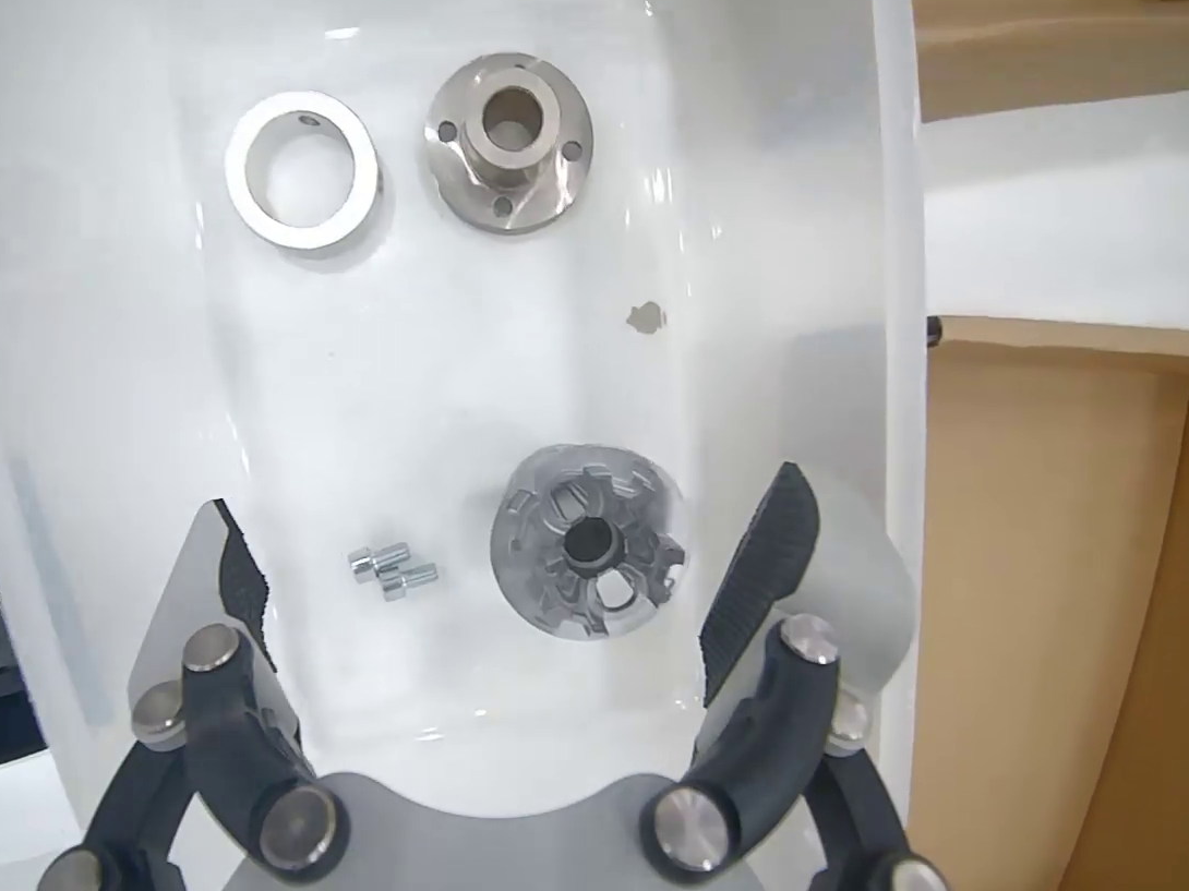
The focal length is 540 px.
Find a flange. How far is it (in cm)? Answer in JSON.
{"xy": [507, 132], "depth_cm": 17.5}
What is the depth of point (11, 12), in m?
0.120
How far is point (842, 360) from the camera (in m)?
0.126
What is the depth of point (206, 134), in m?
0.186
